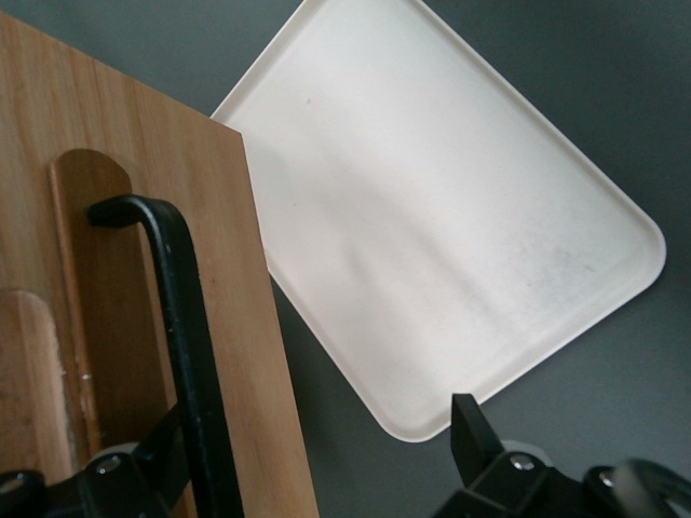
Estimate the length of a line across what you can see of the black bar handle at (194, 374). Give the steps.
True size ~ 9.8 cm
Edges: (127, 195), (240, 497)
Size in the image = sqrt((240 - 127)**2 + (497 - 195)**2) = 322 px
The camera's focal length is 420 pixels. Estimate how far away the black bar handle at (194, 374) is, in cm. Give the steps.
Depth = focal length * true size / size in the image = 420 * 9.8 / 322 = 12.8 cm
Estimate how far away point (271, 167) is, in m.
0.422
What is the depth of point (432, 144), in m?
0.361
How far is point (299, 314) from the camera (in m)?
0.414
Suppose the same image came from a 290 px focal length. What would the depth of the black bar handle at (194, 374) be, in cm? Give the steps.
Depth = focal length * true size / size in the image = 290 * 9.8 / 322 = 8.8 cm
